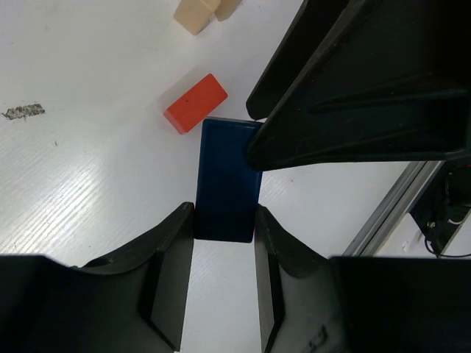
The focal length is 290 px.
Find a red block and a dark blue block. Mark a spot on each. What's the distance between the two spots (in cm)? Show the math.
Red block: pixel (207, 95), depth ≈ 28.9 cm
Dark blue block: pixel (228, 191), depth ≈ 13.8 cm
Offset across the image ≈ 9.3 cm
Depth offset = 28.9 − 13.8 = 15.1 cm
Distance = √(offset across the image² + depth offset²) = √(9.3² + 15.1²) = 17.7 cm
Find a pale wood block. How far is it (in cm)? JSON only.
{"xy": [193, 14], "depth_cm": 27.7}
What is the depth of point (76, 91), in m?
0.271
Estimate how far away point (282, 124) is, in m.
0.114
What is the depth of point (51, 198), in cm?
26.8
